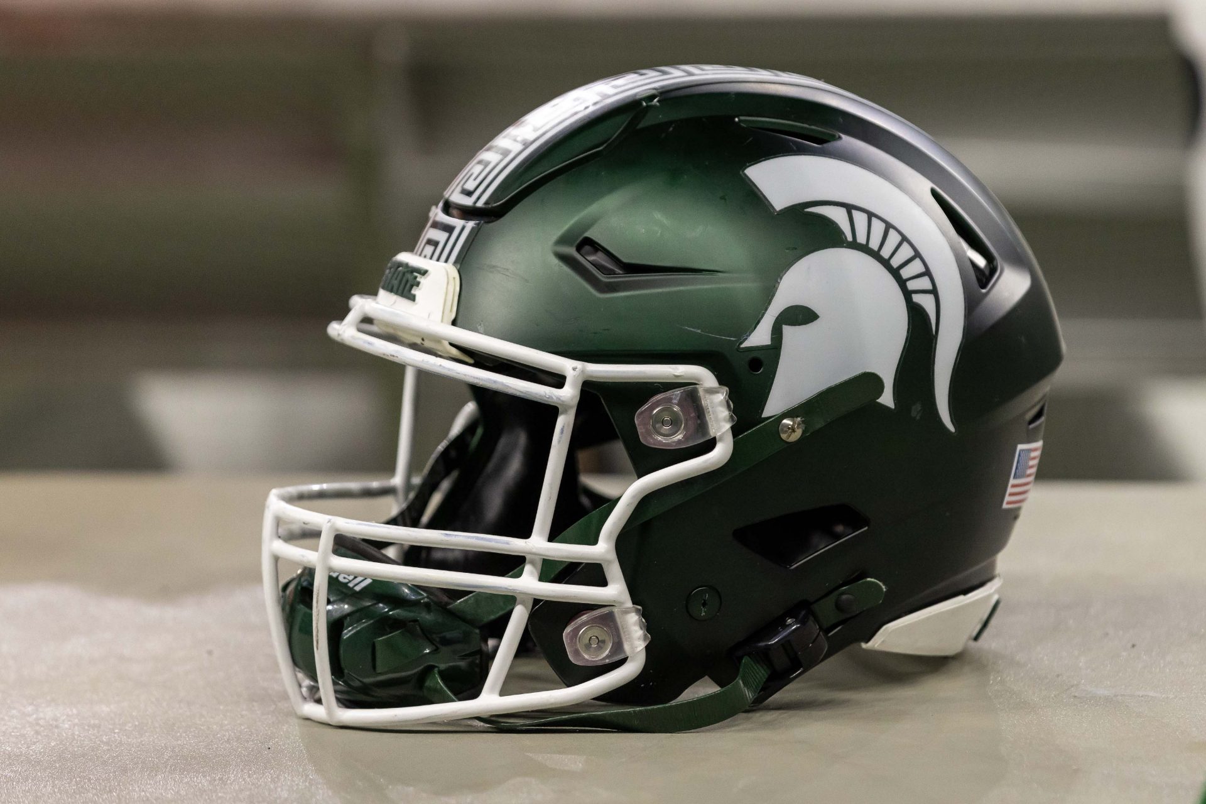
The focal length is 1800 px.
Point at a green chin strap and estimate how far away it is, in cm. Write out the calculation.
Pixel: (450, 634)
Edges: (305, 673), (874, 581)
Size in the image = √((874 − 305)² + (673 − 581)²) = 576 px
Real size ≈ 23.9 cm
Distance = focal length × real size ÷ size in the image = 1800 × 23.9 ÷ 576 = 74.7 cm
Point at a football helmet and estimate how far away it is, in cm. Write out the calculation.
Pixel: (722, 397)
Edges: (281, 668), (999, 210)
Size in the image = √((999 − 281)² + (668 − 210)²) = 852 px
Real size ≈ 35.3 cm
Distance = focal length × real size ÷ size in the image = 1800 × 35.3 ÷ 852 = 74.6 cm
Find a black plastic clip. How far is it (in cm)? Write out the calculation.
Pixel: (786, 649)
Edges: (753, 701), (813, 619)
Size in the image = √((813 − 753)² + (701 − 619)²) = 102 px
Real size ≈ 4.3 cm
Distance = focal length × real size ÷ size in the image = 1800 × 4.3 ÷ 102 = 75.9 cm
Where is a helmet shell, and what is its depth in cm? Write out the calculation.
Pixel: (711, 313)
Edges: (558, 102), (967, 588)
Size in the image = √((967 − 558)² + (588 − 102)²) = 635 px
Real size ≈ 26.4 cm
Distance = focal length × real size ÷ size in the image = 1800 × 26.4 ÷ 635 = 74.8 cm
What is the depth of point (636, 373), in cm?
71.7
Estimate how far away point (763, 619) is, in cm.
75.3
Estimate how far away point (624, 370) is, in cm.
71.6
